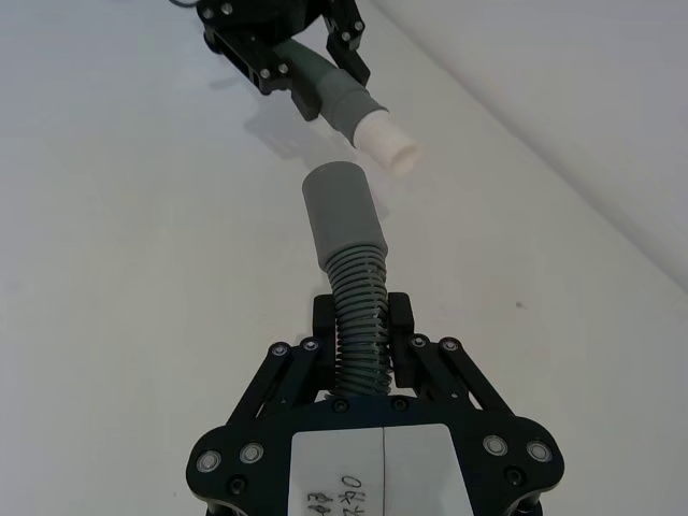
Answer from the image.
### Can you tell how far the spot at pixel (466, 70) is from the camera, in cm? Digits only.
46.0

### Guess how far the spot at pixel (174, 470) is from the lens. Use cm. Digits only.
20.2

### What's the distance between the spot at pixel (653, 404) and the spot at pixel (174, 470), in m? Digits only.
0.278

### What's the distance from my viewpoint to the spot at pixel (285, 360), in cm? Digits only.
14.2

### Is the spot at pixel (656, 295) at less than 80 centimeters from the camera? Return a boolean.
True

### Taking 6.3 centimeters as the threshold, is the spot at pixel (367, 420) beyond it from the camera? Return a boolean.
True

